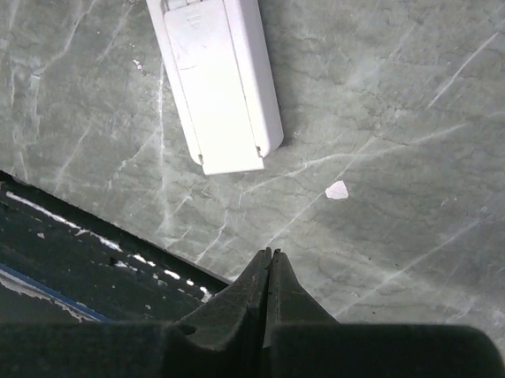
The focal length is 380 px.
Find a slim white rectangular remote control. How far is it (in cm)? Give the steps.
Location: (210, 30)
Edge pixels: (172, 91), (270, 71)
Size in pixels = √((270 − 172)² + (91 − 71)²) = 100 px
True size ≈ 3.8 cm
Depth = focal length × true size / size in pixels = 380 × 3.8 / 100 = 14.4 cm
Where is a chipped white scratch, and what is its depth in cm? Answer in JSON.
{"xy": [493, 35], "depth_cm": 12.8}
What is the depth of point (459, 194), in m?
0.153
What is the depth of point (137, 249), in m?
0.215
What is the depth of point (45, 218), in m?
0.223
